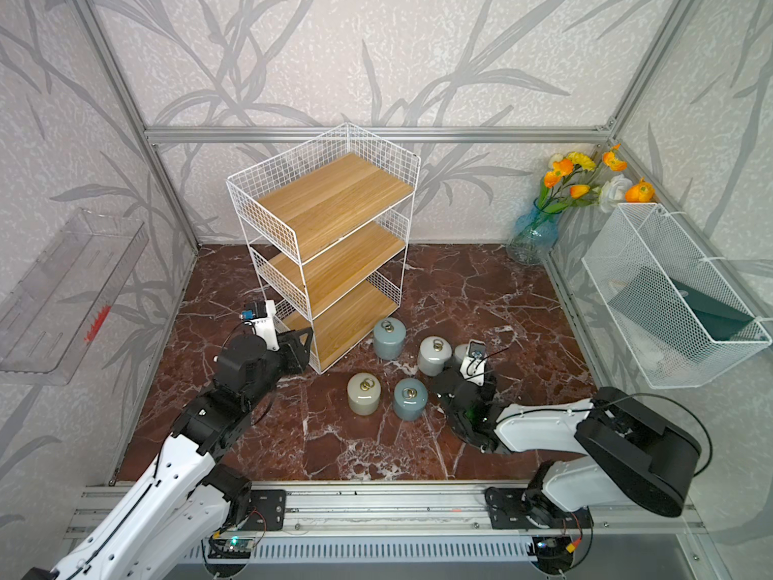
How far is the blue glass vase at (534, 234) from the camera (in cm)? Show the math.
Opposite edges: (520, 263), (549, 205)
Actual size ≈ 19.9 cm
Size in the image = √((549 - 520)² + (263 - 205)²) = 65 px
Focal length ≈ 370 px
Depth = focal length × actual size / size in the image = 370 × 19.9 / 65 = 113.3 cm
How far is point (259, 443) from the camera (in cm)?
83.6
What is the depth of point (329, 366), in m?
0.95
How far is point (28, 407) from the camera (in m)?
0.65
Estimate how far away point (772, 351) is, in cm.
58.3
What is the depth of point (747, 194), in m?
0.66
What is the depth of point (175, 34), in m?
0.80
